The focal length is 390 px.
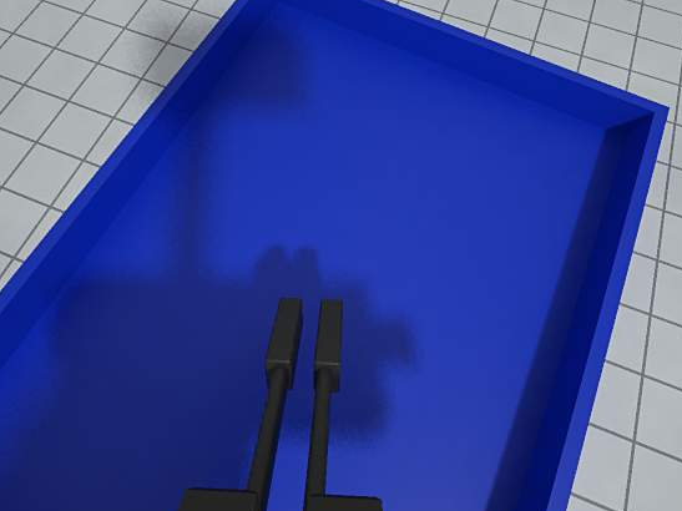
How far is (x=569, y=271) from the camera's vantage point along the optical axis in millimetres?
166

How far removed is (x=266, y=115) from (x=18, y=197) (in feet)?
0.38

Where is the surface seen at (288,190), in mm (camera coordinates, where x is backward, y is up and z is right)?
(-175, 29, -23)

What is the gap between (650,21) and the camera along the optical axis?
217 millimetres

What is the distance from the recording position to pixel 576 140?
18.7 cm

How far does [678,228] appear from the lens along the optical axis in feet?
0.58

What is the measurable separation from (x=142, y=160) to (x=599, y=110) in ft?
0.68

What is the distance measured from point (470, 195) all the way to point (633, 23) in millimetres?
150

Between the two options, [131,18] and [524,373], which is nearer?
[524,373]

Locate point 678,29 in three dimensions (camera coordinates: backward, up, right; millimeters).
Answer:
(-215, 124, 185)

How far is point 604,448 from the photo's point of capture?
5.83 inches

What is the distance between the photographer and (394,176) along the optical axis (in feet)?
0.58

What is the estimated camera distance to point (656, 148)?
16.5cm

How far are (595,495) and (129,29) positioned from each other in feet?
0.97

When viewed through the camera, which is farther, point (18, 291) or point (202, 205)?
point (202, 205)

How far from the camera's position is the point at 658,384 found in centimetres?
15.6
